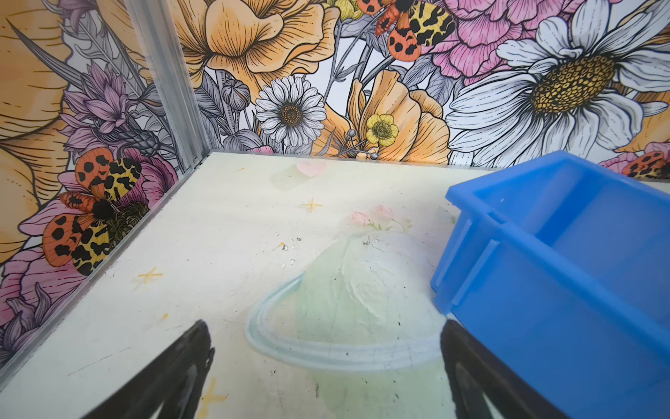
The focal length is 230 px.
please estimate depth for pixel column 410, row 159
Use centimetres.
46.4 centimetres.
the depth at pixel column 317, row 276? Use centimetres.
24.9 centimetres.
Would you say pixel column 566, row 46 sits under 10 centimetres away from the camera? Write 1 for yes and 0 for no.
0
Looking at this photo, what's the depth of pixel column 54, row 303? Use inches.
10.1 inches.
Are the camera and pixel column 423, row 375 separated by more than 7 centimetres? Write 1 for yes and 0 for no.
1
